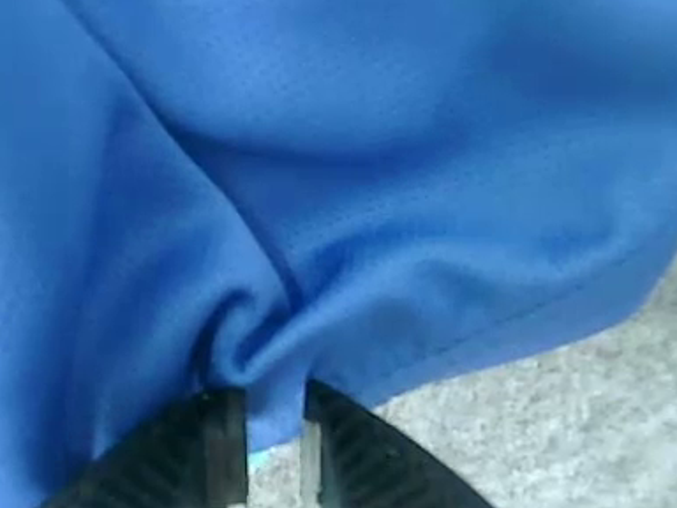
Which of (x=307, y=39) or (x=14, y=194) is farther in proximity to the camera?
(x=307, y=39)

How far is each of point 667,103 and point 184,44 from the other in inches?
2.48

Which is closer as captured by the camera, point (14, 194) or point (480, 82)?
point (14, 194)

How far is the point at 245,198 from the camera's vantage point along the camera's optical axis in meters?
0.11

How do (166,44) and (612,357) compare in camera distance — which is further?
(612,357)

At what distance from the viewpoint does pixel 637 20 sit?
0.335ft

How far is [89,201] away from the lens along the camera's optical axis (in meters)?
0.08

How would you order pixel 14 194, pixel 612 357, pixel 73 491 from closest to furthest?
pixel 14 194 → pixel 73 491 → pixel 612 357

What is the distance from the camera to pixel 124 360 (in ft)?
0.32

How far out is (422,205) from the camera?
0.11m

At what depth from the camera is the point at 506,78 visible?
107mm

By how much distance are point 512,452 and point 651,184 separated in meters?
0.06

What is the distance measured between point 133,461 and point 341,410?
34 millimetres

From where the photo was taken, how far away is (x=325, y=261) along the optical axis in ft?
0.37

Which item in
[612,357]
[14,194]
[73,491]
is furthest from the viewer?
[612,357]

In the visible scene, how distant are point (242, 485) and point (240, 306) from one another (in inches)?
1.16

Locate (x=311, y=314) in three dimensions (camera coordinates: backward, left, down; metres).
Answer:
(-0.110, 0.004, 0.008)

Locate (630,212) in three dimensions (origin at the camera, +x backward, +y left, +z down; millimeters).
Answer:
(-110, -39, -6)

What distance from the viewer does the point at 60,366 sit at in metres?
0.09

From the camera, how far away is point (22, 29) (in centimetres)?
7.3

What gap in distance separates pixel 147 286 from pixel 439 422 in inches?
2.85

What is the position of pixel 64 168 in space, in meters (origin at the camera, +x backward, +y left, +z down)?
(-0.078, 0.027, -0.009)

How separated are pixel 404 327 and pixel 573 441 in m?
0.06
